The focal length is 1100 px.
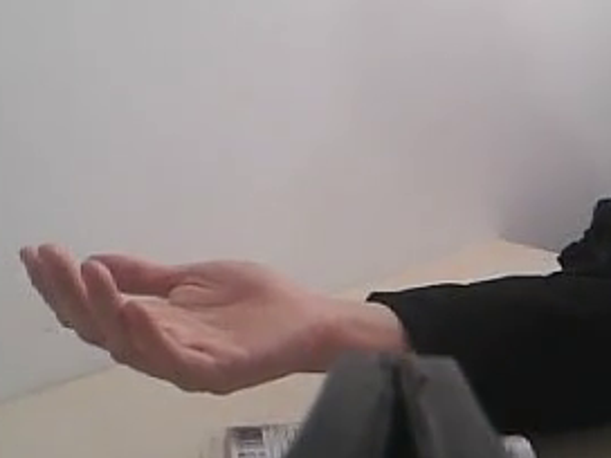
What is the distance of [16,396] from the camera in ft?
2.546

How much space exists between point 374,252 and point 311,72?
0.191m

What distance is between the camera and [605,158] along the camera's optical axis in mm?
1260

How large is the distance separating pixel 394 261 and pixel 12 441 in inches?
16.18

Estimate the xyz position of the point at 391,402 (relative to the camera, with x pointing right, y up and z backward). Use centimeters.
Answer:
(0.8, -1.6, -10.4)

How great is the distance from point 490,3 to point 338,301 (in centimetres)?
50.3

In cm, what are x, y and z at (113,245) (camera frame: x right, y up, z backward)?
(-13.6, -1.1, -80.5)

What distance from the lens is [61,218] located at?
0.770 meters

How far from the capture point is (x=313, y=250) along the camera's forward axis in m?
0.945

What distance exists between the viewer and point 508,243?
1.122 metres

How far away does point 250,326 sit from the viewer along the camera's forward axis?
601mm

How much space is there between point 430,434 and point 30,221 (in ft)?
2.243

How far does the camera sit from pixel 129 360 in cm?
55.5

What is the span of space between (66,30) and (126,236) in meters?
0.158

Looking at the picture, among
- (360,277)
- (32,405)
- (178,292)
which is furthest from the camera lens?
(360,277)

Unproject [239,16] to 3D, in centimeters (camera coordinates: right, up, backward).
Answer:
(-5.0, 16.0, -83.1)

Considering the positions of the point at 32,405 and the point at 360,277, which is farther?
the point at 360,277

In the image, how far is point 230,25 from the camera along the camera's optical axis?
82.6 cm

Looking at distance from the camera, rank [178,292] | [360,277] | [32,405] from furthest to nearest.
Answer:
[360,277], [32,405], [178,292]

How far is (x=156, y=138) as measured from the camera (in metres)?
0.805

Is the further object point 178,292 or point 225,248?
point 225,248

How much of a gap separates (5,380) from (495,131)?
54.1 centimetres
